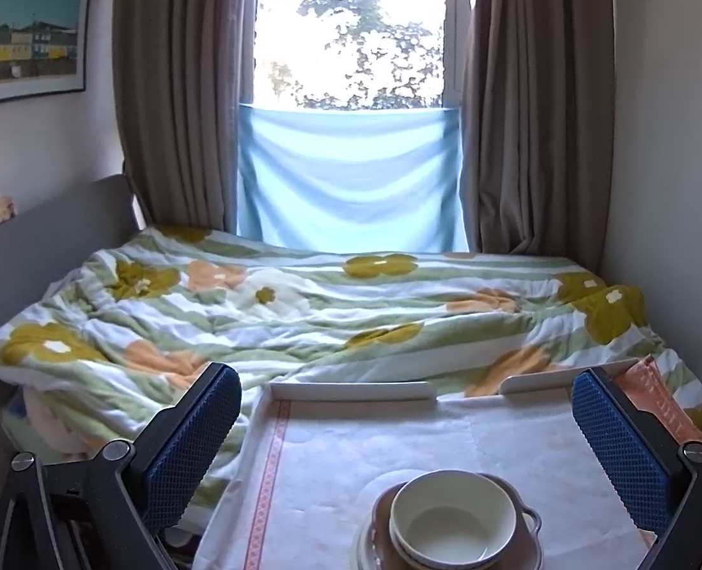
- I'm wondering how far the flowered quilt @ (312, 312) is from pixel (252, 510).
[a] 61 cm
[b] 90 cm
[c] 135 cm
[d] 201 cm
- [b]
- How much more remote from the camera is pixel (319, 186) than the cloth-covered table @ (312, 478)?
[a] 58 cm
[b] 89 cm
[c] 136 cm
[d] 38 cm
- [c]
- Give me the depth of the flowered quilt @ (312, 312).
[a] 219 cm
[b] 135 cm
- [b]
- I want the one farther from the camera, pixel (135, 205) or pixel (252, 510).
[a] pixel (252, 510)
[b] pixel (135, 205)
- [b]
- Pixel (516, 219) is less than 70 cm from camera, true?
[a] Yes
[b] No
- [b]
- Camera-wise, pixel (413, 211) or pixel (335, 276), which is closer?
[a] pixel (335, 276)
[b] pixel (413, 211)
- [a]
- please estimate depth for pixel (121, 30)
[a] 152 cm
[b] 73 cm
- [a]
